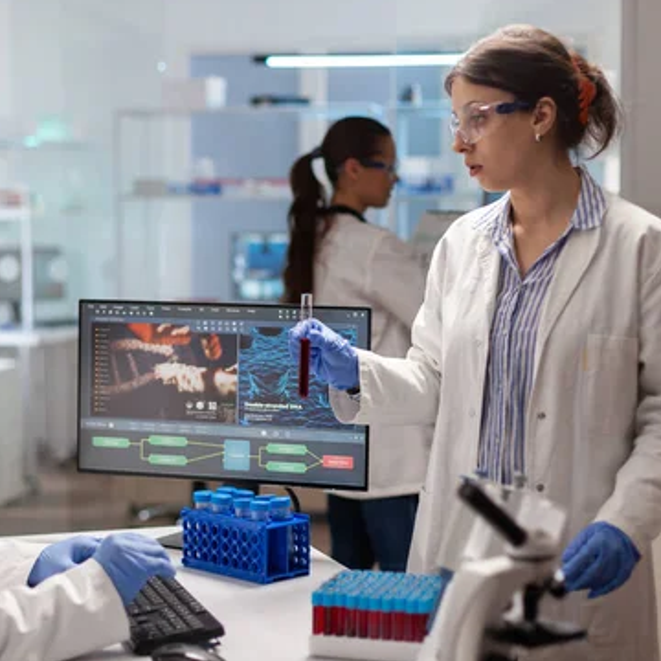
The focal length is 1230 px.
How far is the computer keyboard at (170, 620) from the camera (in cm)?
182.2
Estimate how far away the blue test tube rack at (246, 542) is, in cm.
216.2
